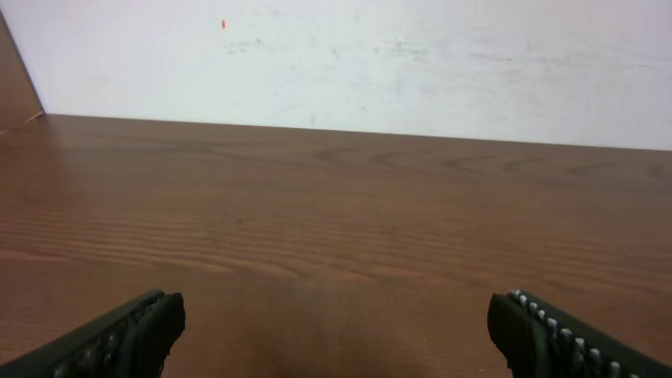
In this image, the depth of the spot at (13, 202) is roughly 396 millimetres.
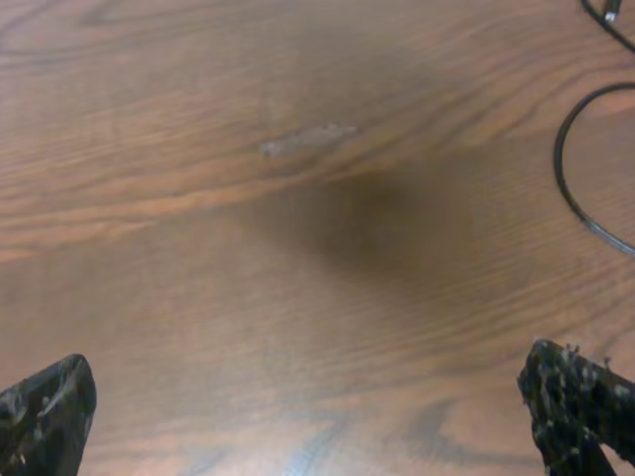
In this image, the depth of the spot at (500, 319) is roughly 312 millimetres.
